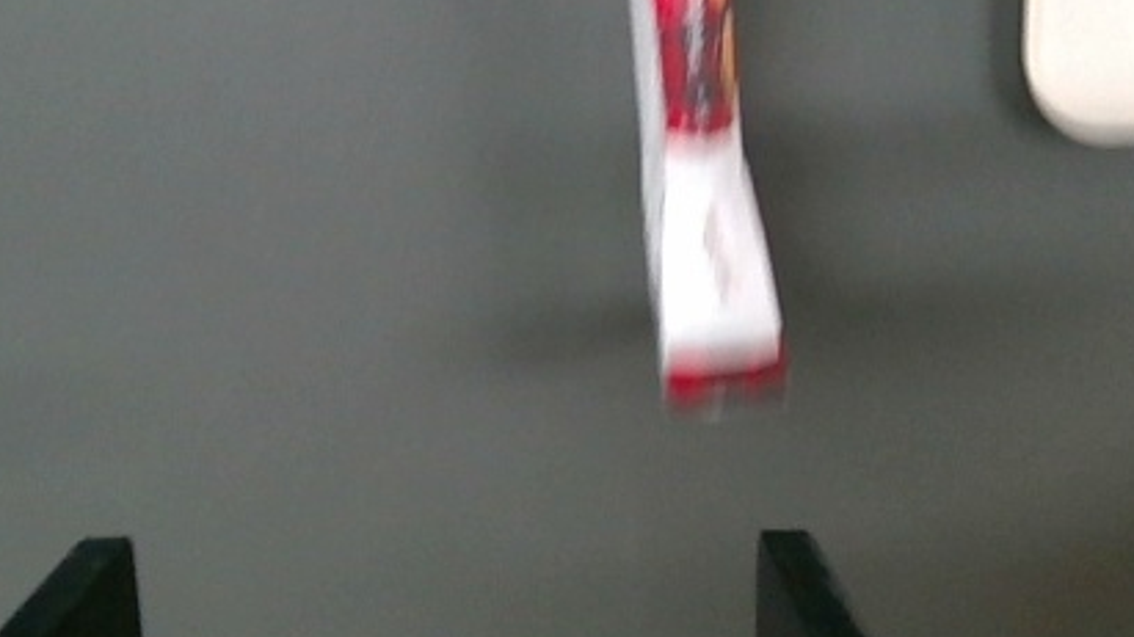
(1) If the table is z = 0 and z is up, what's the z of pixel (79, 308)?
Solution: 0 mm
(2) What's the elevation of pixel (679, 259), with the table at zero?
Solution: 87 mm
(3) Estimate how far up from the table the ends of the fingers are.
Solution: 272 mm
